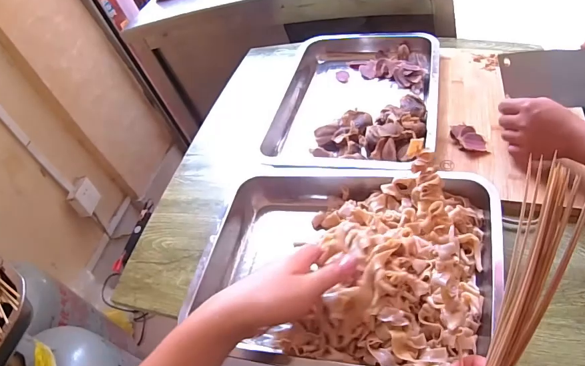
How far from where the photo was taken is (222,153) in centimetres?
67.8

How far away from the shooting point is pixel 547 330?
36.2 cm

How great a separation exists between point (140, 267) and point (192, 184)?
0.162 m

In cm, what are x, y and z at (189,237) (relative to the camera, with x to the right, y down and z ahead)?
(-15.1, 7.8, 58.5)

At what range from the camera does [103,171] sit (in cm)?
120.1

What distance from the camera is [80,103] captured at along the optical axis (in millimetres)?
1105

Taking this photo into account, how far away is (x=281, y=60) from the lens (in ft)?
2.701

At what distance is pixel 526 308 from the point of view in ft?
0.833

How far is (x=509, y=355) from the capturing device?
0.852ft

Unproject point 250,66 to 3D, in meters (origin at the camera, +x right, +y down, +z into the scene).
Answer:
(-0.085, -0.248, 0.844)

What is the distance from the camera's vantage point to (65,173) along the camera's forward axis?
3.528 ft

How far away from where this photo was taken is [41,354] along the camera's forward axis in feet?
1.552

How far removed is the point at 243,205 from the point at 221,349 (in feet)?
0.815

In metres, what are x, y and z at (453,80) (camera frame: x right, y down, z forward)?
(0.269, -0.180, 0.640)
